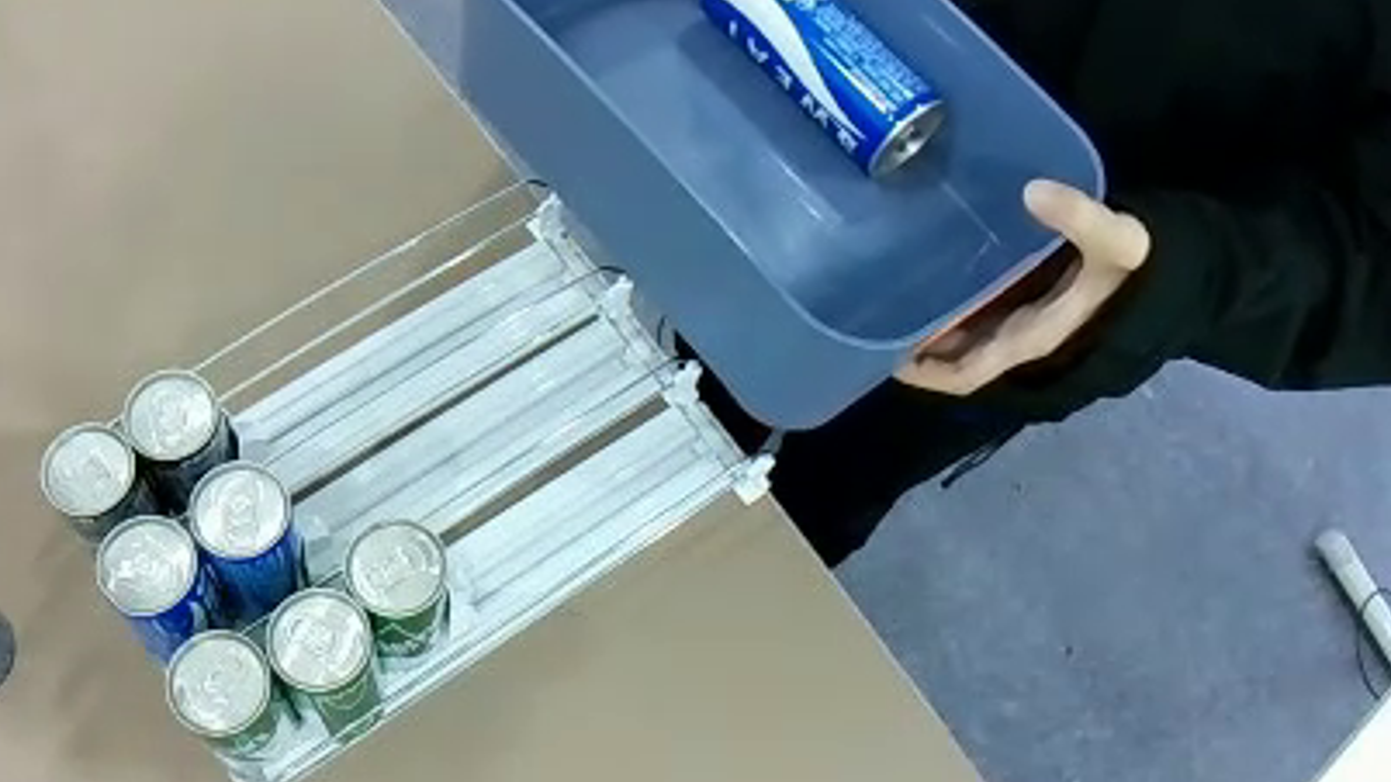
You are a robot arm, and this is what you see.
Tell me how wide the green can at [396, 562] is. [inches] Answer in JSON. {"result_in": 1.8}
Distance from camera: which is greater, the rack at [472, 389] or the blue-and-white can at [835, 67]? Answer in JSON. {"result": "rack"}
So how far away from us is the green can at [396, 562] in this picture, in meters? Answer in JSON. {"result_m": 0.614}
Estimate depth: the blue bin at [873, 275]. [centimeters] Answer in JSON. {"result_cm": 60.7}
